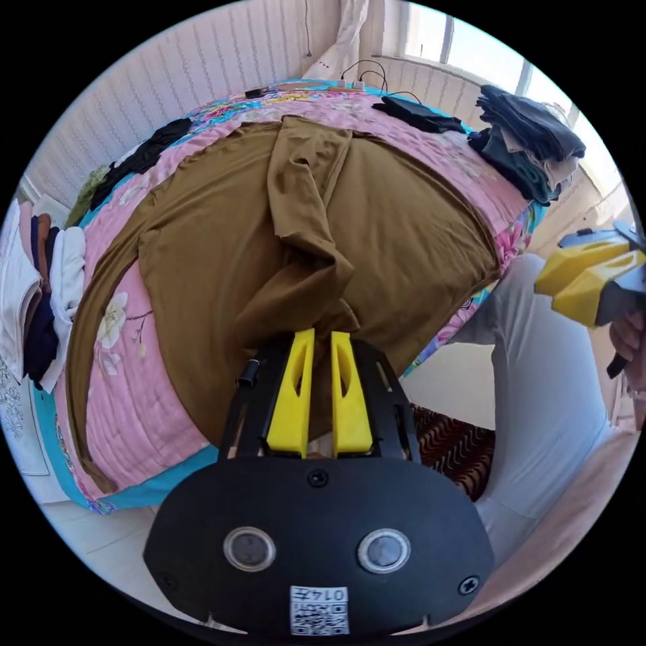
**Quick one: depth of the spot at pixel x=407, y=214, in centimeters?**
approx. 20.5 centimeters

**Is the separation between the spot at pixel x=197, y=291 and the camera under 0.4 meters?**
yes

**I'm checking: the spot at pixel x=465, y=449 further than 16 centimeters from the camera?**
yes

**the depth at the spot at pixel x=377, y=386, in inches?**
approx. 3.3 inches

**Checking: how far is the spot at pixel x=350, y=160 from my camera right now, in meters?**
approx. 0.230 meters

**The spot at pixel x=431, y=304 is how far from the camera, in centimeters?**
approx. 20.3 centimeters

